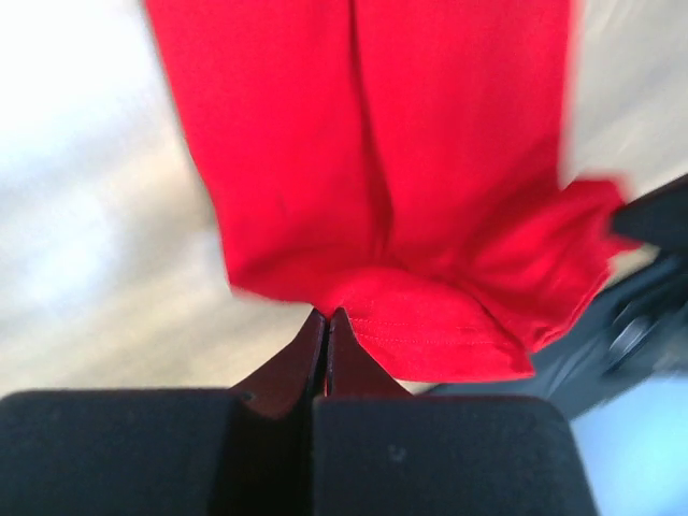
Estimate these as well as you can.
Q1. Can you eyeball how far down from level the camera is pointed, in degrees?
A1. 59

